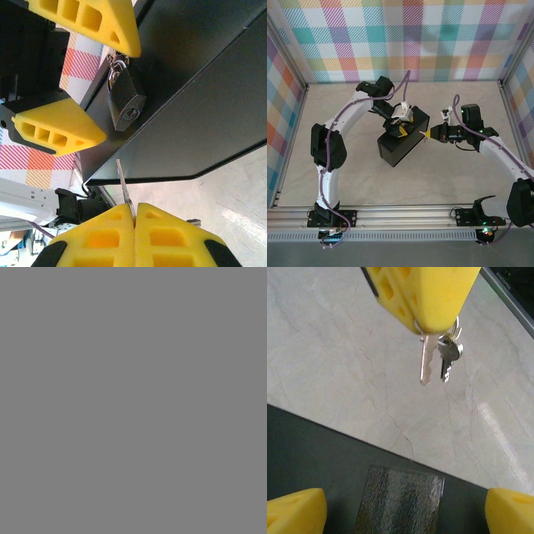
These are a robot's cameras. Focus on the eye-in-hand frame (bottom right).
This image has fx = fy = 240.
Would the tool's pointing direction hit within 0.9 in of the thin silvery key at (426,363)? Answer yes or no.

no

Report the depth value at the thin silvery key at (426,363). Measure in inches. Reply in plain English.

The depth is 4.2 in.

What is the current distance between the fingertips and the small dark blocky padlock at (401,498) in inches? Reply in plain English.

Estimated at 0.1 in.

